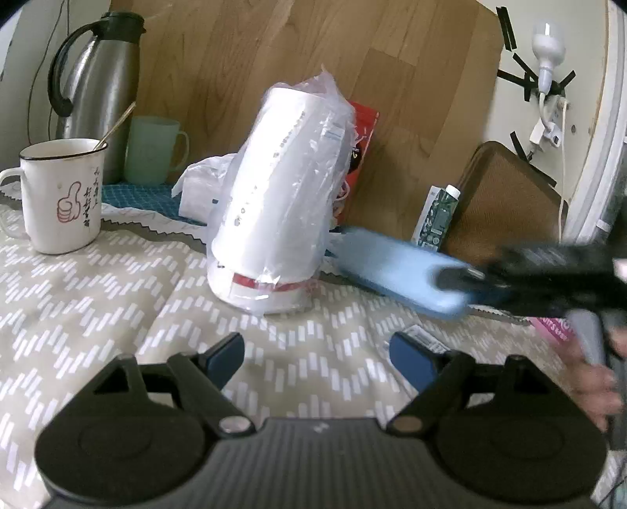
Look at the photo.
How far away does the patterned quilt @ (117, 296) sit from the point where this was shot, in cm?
approx. 15.9 centimetres

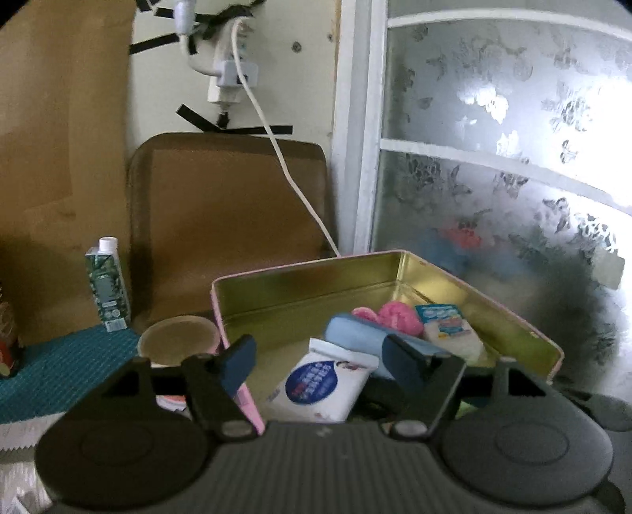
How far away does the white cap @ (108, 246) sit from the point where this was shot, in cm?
approx. 31.8 centimetres

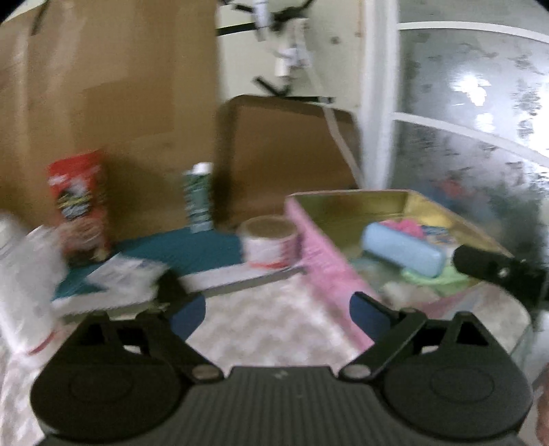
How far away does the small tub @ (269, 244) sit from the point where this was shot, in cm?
approx. 33.9 centimetres

